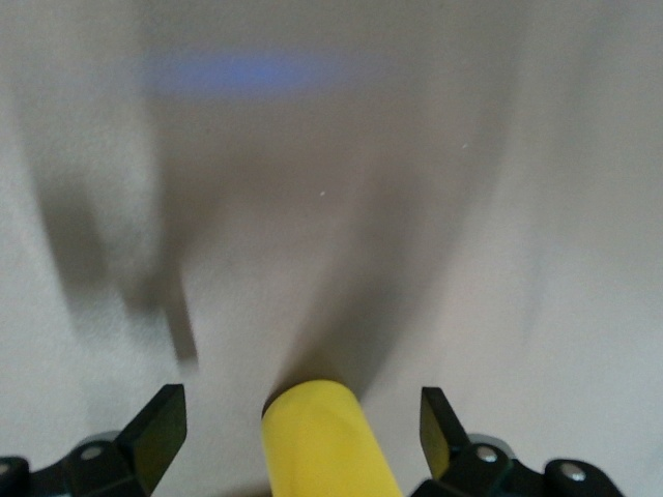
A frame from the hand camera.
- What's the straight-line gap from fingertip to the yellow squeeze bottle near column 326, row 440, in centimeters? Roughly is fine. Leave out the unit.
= 2
